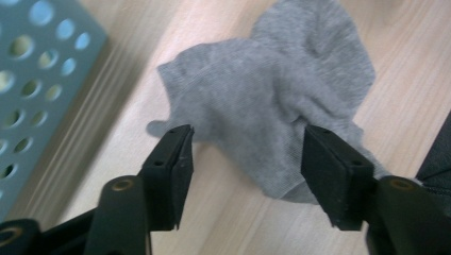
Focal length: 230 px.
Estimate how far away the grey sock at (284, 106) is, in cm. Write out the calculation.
Actual span ≈ 11.0 cm
Edge pixels: (200, 141), (374, 71)
Span in the image = √((374 - 200)² + (141 - 71)²) = 188 px
Depth = focal length × actual span / span in the image = 230 × 11.0 / 188 = 13.5 cm
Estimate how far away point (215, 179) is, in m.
0.149
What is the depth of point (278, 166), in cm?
11.2
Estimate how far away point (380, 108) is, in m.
0.160
